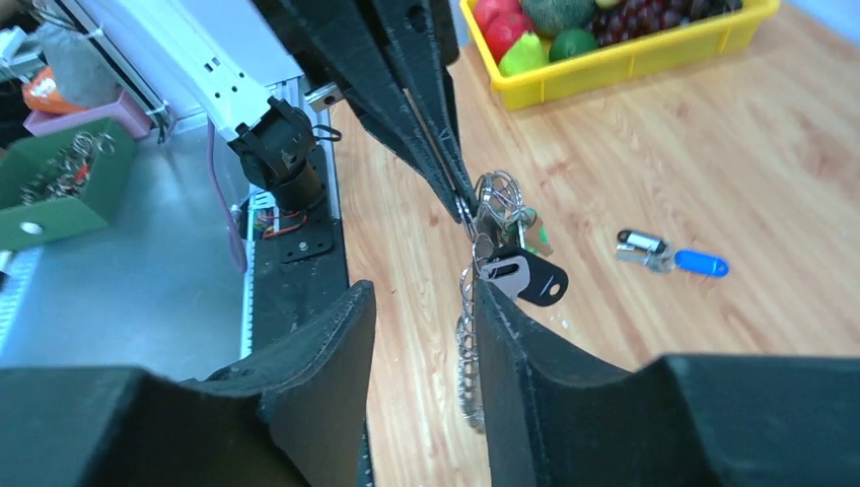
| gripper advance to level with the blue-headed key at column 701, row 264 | 17.7 centimeters |
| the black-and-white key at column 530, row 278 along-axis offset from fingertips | 3.4 centimeters |
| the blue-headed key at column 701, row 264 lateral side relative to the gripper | right |
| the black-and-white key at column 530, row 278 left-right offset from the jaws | 5.5 centimeters to the right |
